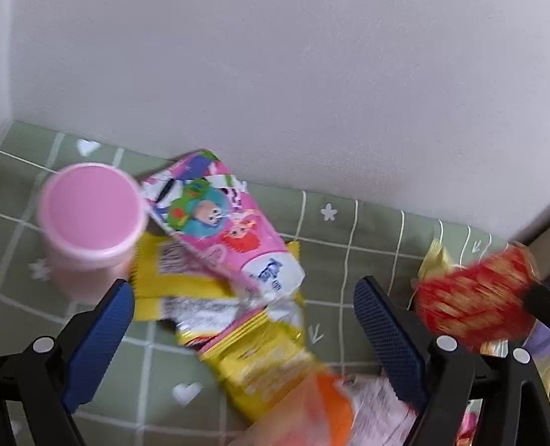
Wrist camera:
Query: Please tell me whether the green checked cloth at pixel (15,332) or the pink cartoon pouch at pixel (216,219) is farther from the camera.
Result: The pink cartoon pouch
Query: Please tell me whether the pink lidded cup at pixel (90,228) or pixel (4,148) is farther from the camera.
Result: Pixel (4,148)
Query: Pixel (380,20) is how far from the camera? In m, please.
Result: Approx. 0.127 m
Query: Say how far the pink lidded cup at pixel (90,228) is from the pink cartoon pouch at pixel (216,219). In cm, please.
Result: Approx. 8.3 cm
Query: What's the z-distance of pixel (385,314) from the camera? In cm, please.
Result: Approx. 9.0 cm
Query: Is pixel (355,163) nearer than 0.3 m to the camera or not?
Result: Yes
